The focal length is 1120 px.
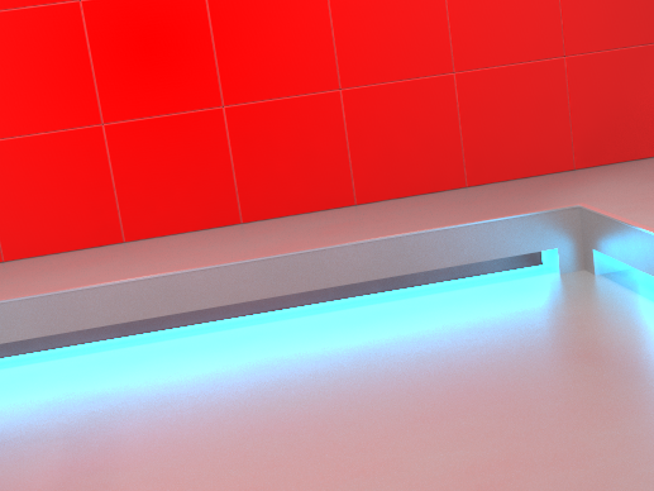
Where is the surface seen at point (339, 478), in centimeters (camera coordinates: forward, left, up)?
(261, -3, -55)

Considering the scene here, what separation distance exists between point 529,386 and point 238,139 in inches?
82.6

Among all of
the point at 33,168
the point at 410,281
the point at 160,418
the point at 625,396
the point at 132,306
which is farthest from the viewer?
the point at 33,168

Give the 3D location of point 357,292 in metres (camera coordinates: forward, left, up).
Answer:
(4.31, -0.12, -0.18)

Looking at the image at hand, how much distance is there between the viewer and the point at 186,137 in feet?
15.4

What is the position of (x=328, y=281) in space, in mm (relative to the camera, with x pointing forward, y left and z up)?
(4076, -5, -131)

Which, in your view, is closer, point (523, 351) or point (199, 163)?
point (523, 351)

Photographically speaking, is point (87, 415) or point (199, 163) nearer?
point (87, 415)

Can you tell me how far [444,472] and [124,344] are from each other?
1833 millimetres

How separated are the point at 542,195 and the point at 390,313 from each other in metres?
0.91

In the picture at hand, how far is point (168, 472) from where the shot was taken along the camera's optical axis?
2799 millimetres

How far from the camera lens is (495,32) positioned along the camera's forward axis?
483cm

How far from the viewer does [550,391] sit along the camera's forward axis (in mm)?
2983

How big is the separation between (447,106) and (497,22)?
42 centimetres

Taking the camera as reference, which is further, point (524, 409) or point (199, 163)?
point (199, 163)

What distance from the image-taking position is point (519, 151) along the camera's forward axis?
194 inches

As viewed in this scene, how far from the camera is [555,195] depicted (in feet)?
14.6

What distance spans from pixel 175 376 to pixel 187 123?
143 cm

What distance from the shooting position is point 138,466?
2.87m

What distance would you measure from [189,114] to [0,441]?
187cm

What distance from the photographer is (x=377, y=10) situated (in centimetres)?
473

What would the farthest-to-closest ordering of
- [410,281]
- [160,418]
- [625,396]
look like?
[410,281] > [160,418] > [625,396]

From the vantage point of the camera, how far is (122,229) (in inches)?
186
